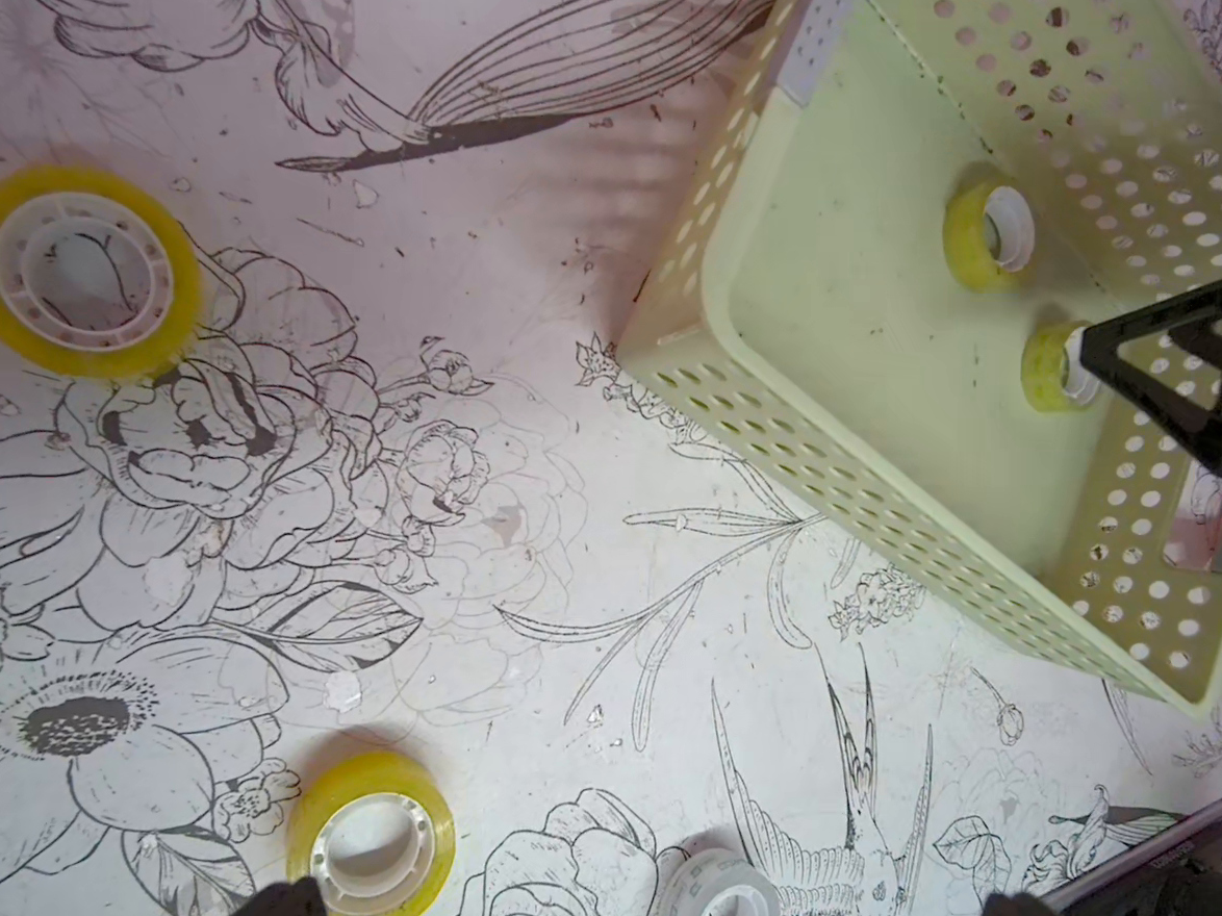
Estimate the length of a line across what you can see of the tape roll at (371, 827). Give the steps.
Real size ~ 5.0 cm
Edge pixels: (321, 776), (423, 911)
Apparent size = sqrt((423 - 321)**2 + (911 - 776)**2) = 169 px
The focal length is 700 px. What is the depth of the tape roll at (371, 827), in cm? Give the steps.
Depth = focal length * real size / apparent size = 700 * 5.0 / 169 = 20.7 cm
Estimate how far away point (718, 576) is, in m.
0.277
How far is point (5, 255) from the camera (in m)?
0.167
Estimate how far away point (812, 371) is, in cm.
29.0
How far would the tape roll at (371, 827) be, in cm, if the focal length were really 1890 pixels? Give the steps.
Depth = focal length * real size / apparent size = 1890 * 5.0 / 169 = 55.9 cm
